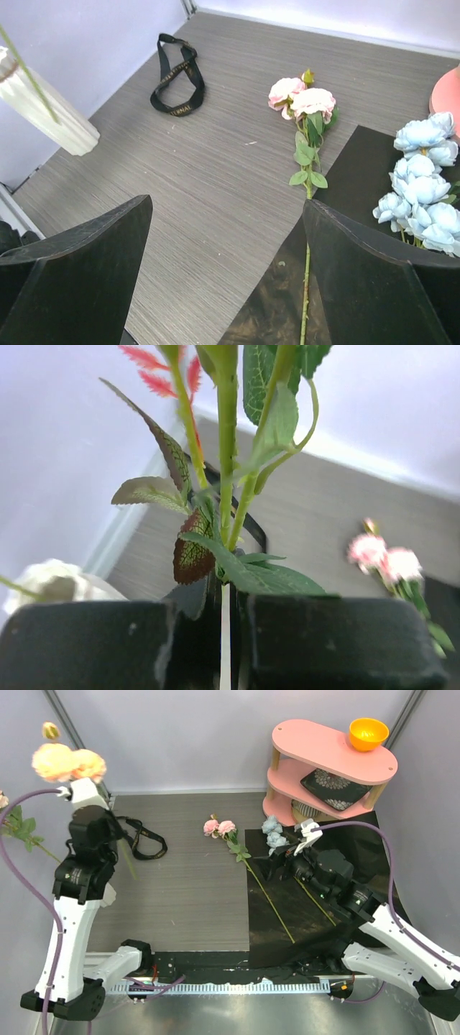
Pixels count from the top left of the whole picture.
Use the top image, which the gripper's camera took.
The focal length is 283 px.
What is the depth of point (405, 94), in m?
0.500
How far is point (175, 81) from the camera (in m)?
0.685
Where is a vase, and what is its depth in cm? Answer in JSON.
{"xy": [43, 108], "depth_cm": 53.0}
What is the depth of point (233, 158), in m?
0.529
